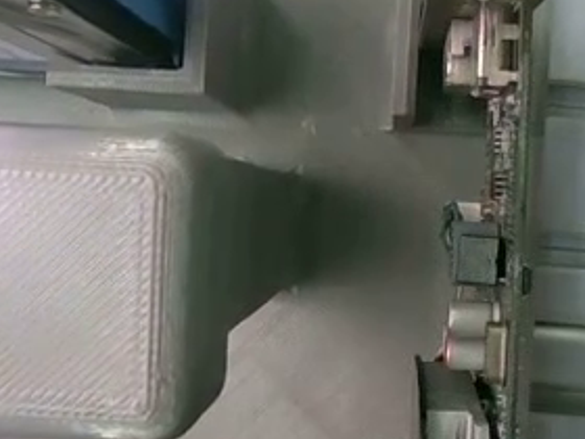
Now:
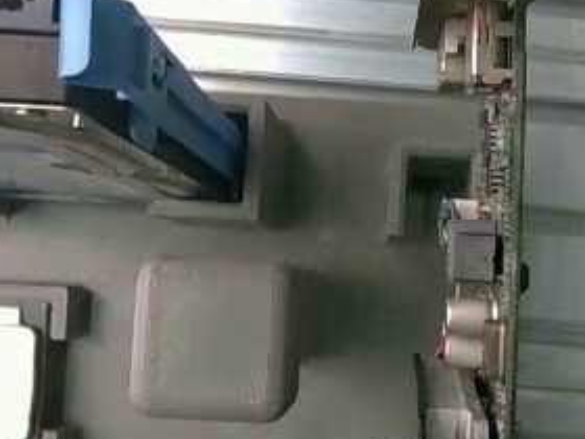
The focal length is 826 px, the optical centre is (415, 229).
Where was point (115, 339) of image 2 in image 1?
hidden
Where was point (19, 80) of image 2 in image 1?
out of view
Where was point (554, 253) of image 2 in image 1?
out of view
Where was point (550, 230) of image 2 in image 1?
out of view
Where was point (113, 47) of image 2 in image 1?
out of view
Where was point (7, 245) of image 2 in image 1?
out of view
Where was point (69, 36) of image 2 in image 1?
out of view
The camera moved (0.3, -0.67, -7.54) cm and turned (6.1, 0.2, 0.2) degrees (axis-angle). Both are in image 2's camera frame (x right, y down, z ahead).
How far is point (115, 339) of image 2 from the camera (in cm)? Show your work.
In image 1: hidden, so can't triangulate
Estimated depth ≈ 28.4 cm
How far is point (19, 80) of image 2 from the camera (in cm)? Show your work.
In image 1: out of view, so can't triangulate
Estimated depth ≈ 13.9 cm
